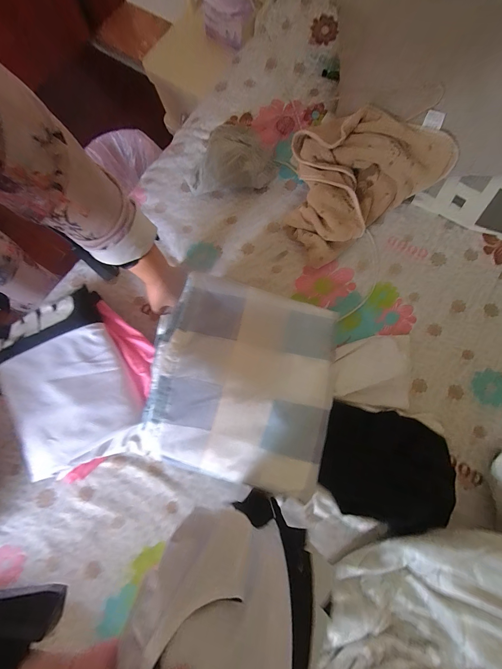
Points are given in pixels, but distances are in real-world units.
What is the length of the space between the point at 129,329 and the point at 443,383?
1.919 feet

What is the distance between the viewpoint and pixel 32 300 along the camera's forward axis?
576 mm

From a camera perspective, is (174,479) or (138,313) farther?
(138,313)

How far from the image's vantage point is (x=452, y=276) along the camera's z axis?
54.9 centimetres

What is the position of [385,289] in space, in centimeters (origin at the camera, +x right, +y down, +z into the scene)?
(27.3, -9.1, 54.6)

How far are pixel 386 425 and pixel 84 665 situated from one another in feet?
1.504

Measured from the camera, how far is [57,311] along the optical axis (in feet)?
1.538

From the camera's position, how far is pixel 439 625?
0.361 metres

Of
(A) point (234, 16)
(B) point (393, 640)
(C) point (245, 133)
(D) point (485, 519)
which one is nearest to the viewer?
(B) point (393, 640)

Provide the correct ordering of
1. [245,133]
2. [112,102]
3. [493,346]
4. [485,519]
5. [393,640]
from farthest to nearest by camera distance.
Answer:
1. [112,102]
2. [245,133]
3. [493,346]
4. [485,519]
5. [393,640]

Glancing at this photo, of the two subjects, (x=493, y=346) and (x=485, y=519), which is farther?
(x=493, y=346)

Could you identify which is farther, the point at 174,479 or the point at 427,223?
the point at 427,223

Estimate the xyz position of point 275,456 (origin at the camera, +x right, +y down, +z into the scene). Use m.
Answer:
(0.036, 0.180, 0.398)

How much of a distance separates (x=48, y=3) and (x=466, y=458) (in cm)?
221.0

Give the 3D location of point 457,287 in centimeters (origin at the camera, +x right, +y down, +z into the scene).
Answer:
(41.5, -9.5, 54.3)

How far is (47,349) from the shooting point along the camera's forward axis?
0.459 m

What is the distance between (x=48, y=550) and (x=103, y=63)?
79.03 inches

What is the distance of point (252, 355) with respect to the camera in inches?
16.84

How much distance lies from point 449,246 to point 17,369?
2.797 ft

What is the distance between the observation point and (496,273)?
1.799 ft

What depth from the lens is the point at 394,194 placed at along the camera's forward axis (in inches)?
21.21

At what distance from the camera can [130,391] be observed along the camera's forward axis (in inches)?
18.18

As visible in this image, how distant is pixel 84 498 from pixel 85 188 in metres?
0.488
